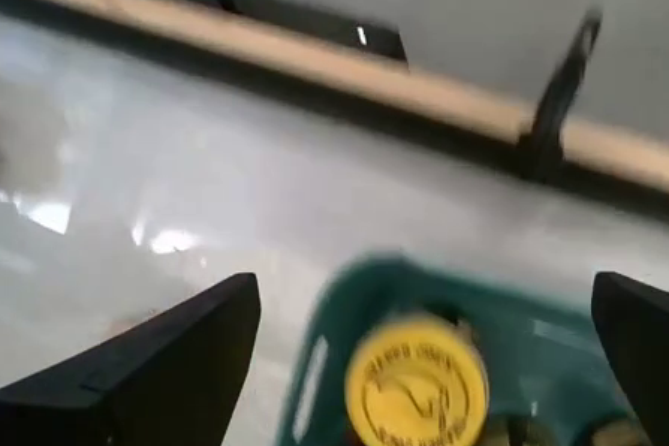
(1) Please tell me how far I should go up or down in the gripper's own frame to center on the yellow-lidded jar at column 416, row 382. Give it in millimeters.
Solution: 61mm down
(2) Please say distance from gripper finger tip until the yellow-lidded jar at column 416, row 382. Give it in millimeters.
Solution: 74mm
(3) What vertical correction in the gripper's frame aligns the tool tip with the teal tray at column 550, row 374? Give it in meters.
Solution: 0.122m down
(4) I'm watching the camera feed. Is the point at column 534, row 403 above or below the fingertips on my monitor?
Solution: below
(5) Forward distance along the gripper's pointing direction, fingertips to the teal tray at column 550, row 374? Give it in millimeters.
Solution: 120mm
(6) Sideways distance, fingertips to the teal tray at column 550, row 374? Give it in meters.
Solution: 0.081m to the right
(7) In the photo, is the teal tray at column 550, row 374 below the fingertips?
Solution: yes
